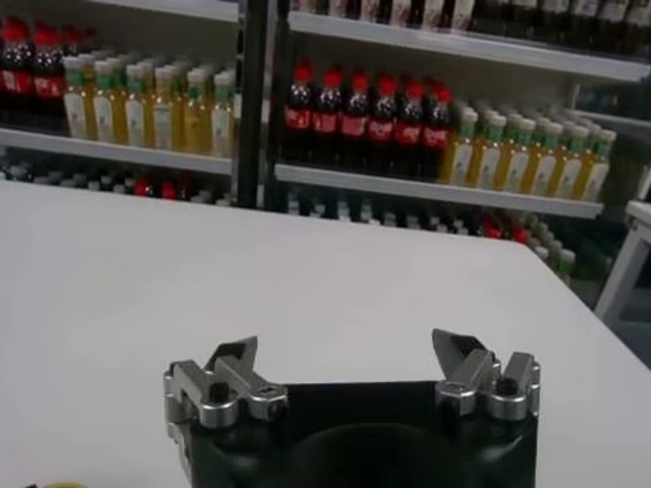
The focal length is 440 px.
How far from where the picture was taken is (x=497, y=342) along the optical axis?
0.439 meters

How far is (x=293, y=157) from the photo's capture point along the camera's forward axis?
1.143 meters

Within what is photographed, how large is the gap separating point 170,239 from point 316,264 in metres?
0.183

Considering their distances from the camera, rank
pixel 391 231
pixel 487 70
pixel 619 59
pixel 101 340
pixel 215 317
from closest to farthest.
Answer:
pixel 101 340, pixel 215 317, pixel 391 231, pixel 619 59, pixel 487 70

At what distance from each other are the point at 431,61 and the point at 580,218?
61.9cm

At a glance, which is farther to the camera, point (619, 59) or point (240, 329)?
point (619, 59)

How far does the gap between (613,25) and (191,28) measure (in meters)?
1.110

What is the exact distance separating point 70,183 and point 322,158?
0.720 m

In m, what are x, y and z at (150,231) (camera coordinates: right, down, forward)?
(-0.220, -0.016, 0.558)

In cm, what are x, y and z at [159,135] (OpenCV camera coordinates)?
(-42.0, -27.3, 112.7)

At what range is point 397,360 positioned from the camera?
396 millimetres

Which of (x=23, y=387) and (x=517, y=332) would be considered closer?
(x=23, y=387)

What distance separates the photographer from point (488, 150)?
1112 millimetres

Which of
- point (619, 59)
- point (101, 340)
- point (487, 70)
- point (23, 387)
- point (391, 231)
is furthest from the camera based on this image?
point (487, 70)

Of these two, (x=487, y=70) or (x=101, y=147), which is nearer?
(x=101, y=147)

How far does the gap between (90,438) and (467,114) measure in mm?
1051

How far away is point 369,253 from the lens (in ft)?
1.895

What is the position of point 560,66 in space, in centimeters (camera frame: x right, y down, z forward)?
(55.8, -42.0, 102.6)

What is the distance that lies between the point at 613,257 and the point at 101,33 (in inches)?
61.11

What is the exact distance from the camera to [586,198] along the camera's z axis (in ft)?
3.788

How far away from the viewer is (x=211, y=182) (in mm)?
1347

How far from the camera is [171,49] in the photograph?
1300mm

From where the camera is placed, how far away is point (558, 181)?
3.738 ft
